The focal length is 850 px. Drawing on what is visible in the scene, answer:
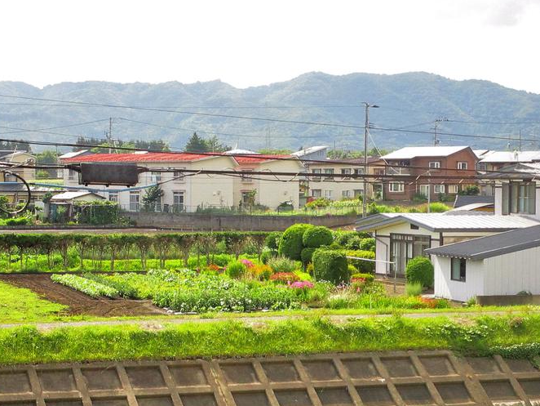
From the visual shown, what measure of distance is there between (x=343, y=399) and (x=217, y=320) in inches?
152

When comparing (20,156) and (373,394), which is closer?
(373,394)

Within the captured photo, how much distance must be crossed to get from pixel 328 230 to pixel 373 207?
2291 cm

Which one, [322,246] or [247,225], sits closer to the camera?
[322,246]

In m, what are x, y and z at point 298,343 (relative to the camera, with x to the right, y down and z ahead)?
(0.65, 3.21, 19.45)

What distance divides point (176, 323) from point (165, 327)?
1.81 ft

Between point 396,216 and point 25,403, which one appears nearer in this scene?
point 25,403

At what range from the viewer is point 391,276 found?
114 ft

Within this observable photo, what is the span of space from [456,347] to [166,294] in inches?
388

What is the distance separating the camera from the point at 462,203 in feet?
177

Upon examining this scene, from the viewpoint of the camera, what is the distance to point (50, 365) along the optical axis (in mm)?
17591

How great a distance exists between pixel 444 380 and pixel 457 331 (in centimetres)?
184

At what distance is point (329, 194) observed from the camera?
254ft

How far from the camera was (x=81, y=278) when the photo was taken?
31.9 m

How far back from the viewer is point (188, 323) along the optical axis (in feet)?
65.2

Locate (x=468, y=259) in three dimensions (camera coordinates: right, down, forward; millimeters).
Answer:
(6413, 1817, 27338)

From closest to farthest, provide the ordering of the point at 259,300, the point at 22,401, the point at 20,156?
the point at 22,401, the point at 259,300, the point at 20,156

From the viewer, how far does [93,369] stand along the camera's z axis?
1777 centimetres

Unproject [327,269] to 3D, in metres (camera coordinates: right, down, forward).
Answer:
(2.08, 2.42, 30.70)

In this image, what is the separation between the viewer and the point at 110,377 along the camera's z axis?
17.7 m

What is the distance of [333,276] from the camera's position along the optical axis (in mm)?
30679

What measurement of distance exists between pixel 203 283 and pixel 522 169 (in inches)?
599

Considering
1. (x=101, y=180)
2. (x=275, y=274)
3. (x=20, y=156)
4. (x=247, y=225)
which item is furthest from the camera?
(x=20, y=156)
